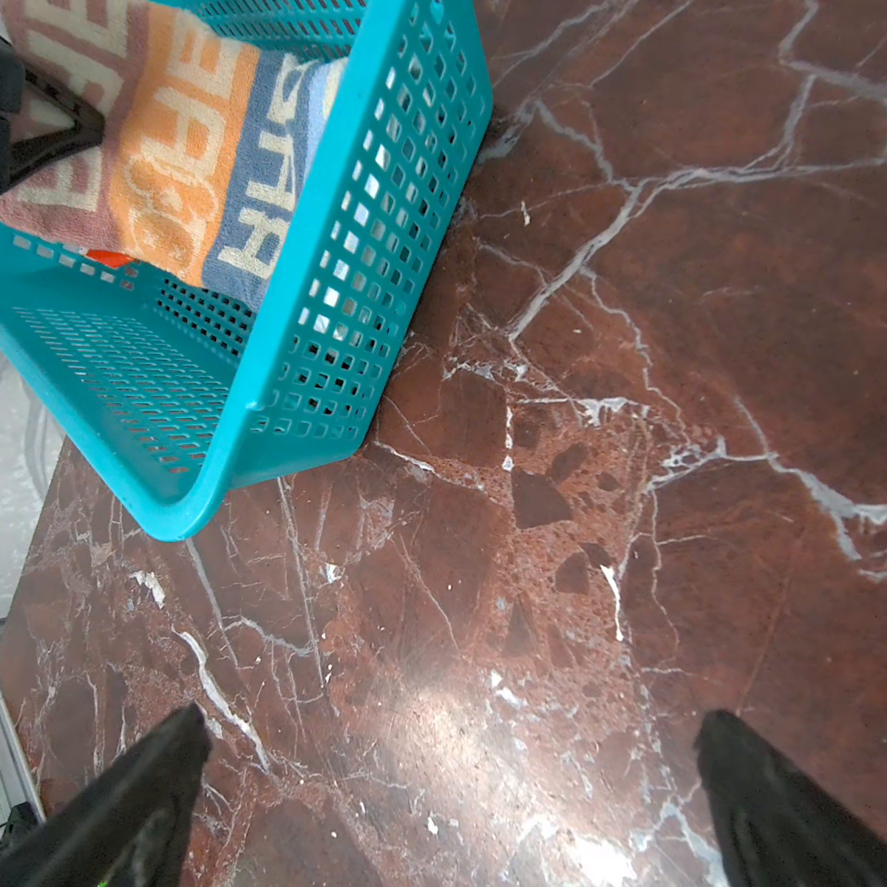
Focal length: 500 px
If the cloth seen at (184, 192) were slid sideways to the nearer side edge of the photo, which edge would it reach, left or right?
left
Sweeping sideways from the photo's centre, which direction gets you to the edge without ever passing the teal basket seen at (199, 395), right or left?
right
